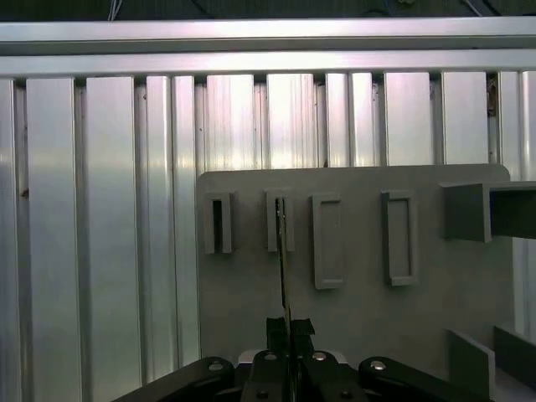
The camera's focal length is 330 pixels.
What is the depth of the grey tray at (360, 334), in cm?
21.7
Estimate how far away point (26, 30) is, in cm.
21.6
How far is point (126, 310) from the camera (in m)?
0.217
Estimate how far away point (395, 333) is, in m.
0.214
